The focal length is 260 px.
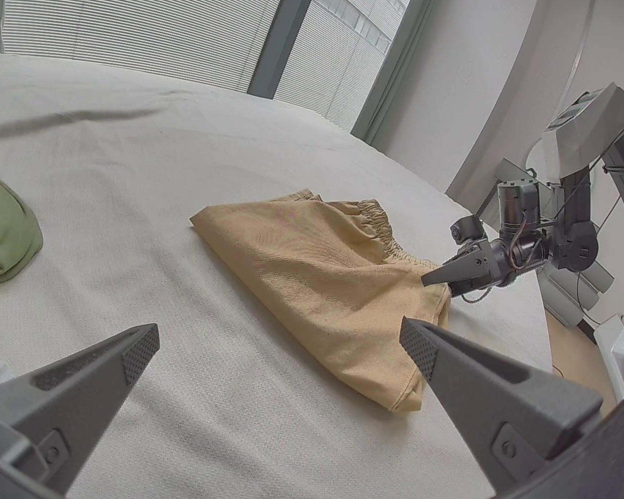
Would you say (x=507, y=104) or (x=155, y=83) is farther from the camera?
(x=507, y=104)

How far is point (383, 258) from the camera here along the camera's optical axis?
0.338 m

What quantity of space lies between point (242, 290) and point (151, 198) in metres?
0.148

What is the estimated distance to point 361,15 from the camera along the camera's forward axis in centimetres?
125.0

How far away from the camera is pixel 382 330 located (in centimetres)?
21.4

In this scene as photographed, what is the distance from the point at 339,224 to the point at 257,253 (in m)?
0.136

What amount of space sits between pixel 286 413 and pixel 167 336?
0.320 feet

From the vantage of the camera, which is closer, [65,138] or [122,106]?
[65,138]

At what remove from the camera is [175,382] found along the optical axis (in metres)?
0.146

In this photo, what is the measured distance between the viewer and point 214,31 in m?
0.880

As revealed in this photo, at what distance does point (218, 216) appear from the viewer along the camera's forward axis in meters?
0.240

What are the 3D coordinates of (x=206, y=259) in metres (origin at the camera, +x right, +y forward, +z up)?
(-0.098, 0.233, -0.011)

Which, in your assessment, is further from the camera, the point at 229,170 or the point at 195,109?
the point at 195,109

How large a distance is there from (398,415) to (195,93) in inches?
37.43

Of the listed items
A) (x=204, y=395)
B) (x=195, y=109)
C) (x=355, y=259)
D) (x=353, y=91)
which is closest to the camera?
(x=204, y=395)

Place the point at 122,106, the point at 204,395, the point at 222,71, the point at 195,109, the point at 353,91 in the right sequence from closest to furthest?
the point at 204,395 < the point at 122,106 < the point at 195,109 < the point at 222,71 < the point at 353,91

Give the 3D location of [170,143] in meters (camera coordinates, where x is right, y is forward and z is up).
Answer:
(-0.233, 0.362, 0.170)

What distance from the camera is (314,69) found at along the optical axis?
4.451ft

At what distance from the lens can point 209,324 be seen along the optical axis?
0.621 feet

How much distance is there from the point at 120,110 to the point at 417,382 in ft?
1.969

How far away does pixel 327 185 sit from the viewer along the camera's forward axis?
0.514m

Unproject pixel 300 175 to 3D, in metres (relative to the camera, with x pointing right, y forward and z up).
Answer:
(-0.021, 0.493, 0.143)

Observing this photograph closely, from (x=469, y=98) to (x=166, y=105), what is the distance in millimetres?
1990
